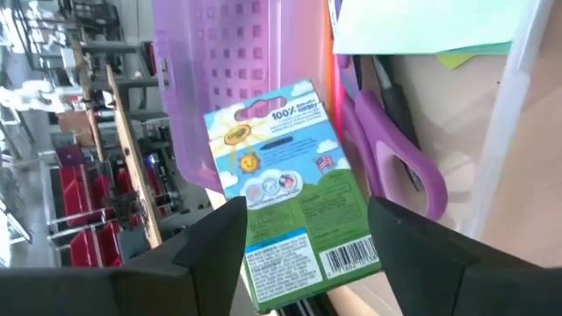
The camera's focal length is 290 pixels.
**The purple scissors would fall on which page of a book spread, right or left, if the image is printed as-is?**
right

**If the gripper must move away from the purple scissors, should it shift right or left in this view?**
left

